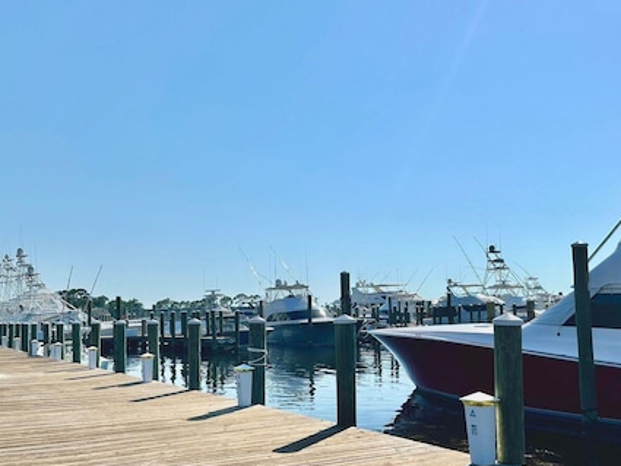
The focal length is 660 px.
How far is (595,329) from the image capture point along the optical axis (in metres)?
13.6

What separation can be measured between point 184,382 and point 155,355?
14.3 metres

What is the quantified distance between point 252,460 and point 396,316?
5112cm

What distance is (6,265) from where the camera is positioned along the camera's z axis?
73.2m

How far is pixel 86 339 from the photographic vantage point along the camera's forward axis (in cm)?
5376

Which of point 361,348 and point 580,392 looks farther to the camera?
point 361,348

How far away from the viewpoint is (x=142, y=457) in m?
6.57

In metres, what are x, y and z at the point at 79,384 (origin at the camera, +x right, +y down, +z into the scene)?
(-5.05, 3.33, 14.10)

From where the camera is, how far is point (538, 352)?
1373 centimetres

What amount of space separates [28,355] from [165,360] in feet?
71.0

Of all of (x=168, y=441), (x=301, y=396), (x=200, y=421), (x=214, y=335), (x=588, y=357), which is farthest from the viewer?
(x=214, y=335)

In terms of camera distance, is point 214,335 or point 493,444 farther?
point 214,335

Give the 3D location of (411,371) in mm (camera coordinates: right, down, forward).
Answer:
(2863, 3963, 18532)

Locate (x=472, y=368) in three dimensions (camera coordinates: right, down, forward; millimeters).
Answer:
(3899, 3284, 15717)

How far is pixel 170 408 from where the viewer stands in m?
10.2

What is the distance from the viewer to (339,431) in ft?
26.0

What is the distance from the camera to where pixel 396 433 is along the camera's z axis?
1576cm

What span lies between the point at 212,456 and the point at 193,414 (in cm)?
314

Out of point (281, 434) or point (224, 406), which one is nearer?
point (281, 434)

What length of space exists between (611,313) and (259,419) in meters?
8.38

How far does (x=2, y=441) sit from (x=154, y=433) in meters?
1.77

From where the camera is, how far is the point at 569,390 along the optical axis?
13319 mm

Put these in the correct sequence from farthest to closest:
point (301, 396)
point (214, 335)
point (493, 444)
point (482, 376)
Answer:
1. point (214, 335)
2. point (301, 396)
3. point (482, 376)
4. point (493, 444)
